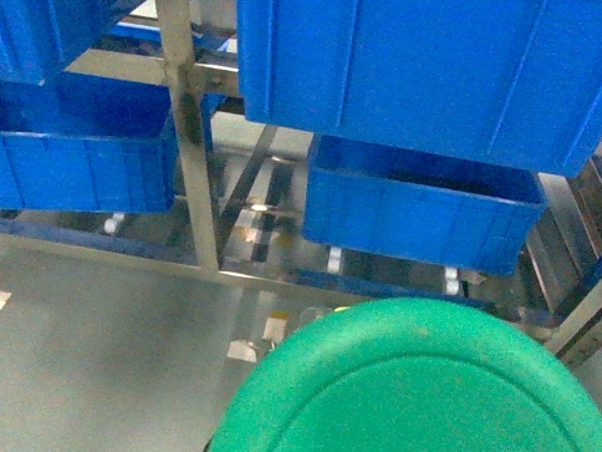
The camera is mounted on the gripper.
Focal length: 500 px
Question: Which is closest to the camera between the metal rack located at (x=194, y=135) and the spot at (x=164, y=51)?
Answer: the spot at (x=164, y=51)

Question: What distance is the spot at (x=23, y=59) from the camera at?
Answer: 50.0 cm

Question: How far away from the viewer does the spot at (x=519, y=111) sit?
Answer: 42.7 cm

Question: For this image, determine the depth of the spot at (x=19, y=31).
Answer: 48.3 cm

